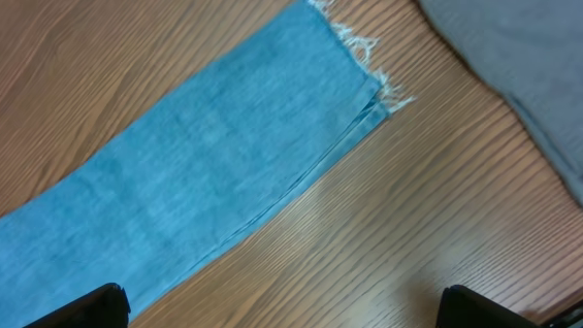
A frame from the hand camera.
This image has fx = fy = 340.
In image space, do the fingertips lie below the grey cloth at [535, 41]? yes
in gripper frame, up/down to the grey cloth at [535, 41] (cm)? up by 6.1
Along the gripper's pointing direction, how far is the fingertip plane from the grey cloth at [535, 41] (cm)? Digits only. 23.9
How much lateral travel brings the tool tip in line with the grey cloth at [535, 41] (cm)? right by 21.6
